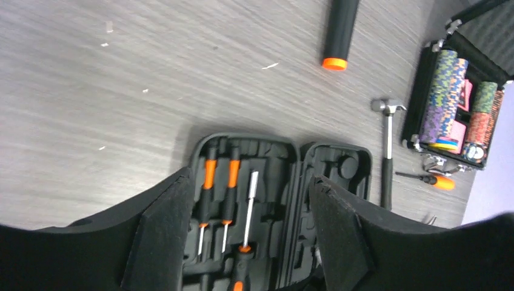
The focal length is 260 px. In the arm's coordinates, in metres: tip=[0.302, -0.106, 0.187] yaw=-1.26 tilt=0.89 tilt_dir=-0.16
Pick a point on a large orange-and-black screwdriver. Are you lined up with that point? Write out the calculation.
Large orange-and-black screwdriver: at (206, 194)
Going straight down, the gripper lands at: (178, 147)
Error right in the image ≈ 0.024 m
Error up in the image ≈ -0.053 m
Image right, in the arm's axes = (cos(yaw), sin(yaw)) = (cos(-1.26), sin(-1.26)) = (0.306, -0.952)
Image up, in the arm's axes = (-sin(yaw), cos(yaw)) = (0.952, 0.306)
Move = error right × image right + error up × image up = 0.024 × (0.306, -0.952) + (-0.053) × (0.952, 0.306) = (-0.043, -0.039) m
Target = tip + move = (0.302, -0.106) + (-0.043, -0.039) = (0.259, -0.145) m
Distance to move = √((-0.043)² + (-0.039)²) = 0.058 m
Lined up (within 0.02 m)? 0.058 ≥ 0.02, so no
